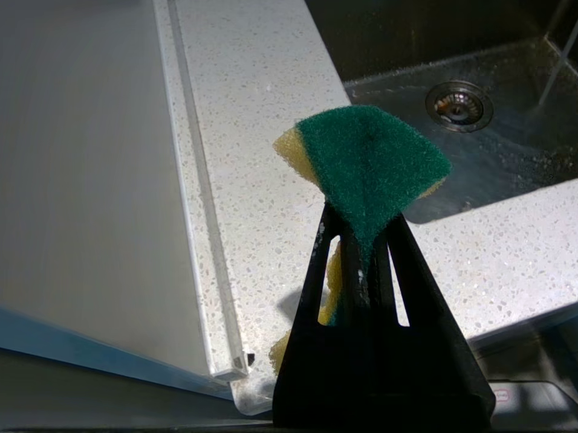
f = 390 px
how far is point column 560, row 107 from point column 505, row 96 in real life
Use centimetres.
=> roughly 9.3 centimetres
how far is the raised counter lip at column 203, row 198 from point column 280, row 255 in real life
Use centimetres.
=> roughly 7.8 centimetres
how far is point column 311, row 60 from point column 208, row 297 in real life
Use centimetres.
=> roughly 25.2 centimetres
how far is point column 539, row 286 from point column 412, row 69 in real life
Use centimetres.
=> roughly 51.7 centimetres
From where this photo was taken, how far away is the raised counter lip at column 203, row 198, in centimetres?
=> roughly 32.3 centimetres
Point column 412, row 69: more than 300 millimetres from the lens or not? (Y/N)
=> Y
